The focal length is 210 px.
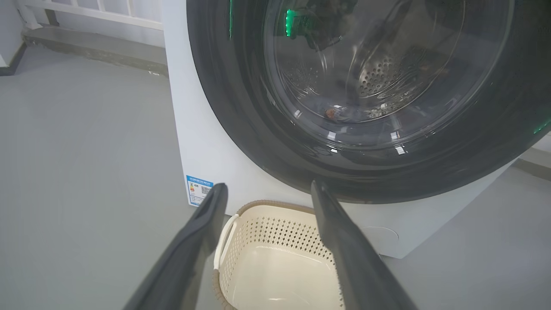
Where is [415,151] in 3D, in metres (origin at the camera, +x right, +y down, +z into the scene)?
(0.213, 0.002, 0.319)

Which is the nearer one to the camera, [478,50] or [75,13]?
[478,50]

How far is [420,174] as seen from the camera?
0.323m

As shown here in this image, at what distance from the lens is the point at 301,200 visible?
0.469 metres

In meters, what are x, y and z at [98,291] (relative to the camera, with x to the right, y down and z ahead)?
(-0.353, 0.281, 0.399)

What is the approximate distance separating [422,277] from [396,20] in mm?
589

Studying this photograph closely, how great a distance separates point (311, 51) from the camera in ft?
0.968

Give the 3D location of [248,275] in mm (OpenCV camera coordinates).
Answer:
(-63, 288, 478)

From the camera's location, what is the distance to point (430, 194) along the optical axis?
336mm

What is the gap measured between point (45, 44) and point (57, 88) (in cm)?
49.8

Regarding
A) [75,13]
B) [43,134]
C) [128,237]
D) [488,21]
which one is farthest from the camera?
[75,13]

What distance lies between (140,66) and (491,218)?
1.678m

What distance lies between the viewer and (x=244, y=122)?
1.108ft

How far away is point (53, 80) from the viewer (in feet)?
3.122

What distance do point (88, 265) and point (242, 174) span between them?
38.4cm

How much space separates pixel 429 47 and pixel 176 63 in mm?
367

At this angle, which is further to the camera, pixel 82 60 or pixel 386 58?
pixel 82 60

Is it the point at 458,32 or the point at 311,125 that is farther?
the point at 311,125

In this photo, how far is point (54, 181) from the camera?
56.6cm

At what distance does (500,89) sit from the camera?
243 mm

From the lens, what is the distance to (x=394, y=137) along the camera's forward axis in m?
0.334

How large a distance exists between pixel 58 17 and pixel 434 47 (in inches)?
74.83

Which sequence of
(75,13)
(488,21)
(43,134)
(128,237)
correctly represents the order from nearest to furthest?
(488,21), (128,237), (43,134), (75,13)
